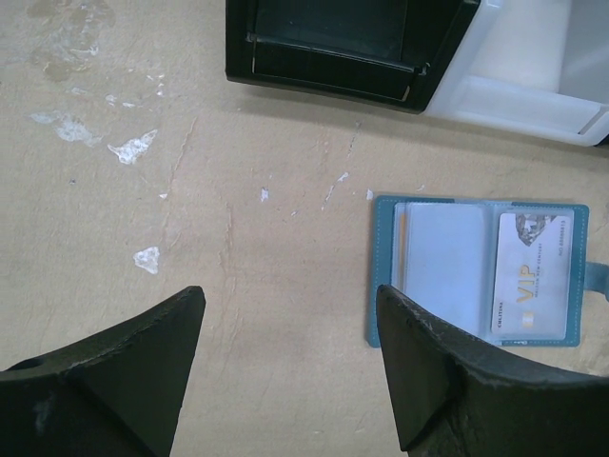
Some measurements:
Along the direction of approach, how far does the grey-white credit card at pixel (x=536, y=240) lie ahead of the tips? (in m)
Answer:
around 0.087 metres
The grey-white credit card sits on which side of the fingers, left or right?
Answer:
right
